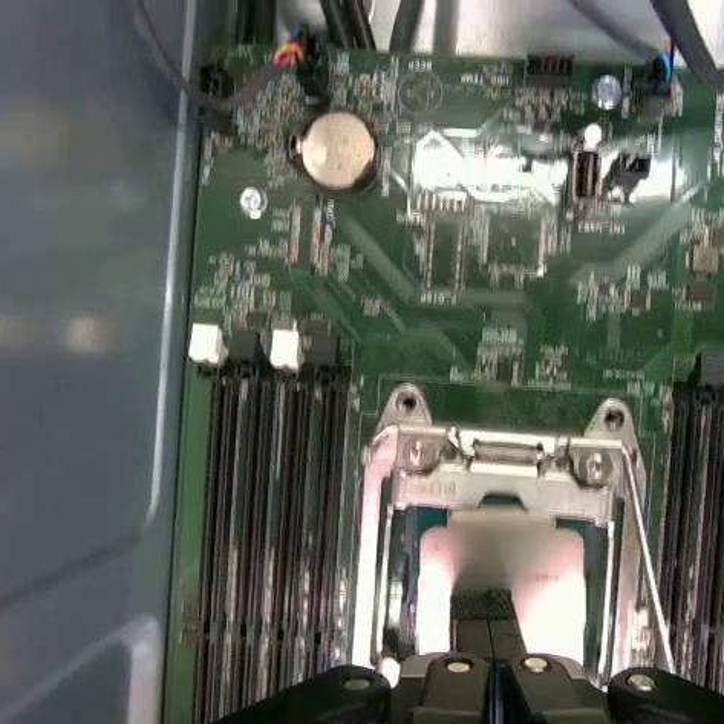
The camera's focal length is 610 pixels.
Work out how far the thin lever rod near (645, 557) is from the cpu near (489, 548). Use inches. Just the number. 1.7
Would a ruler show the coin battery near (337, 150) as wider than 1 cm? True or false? true
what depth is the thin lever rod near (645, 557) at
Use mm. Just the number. 161
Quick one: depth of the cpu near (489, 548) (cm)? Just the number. 15.6
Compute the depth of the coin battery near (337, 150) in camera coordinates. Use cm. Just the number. 16.1
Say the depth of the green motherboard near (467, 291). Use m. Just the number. 0.165
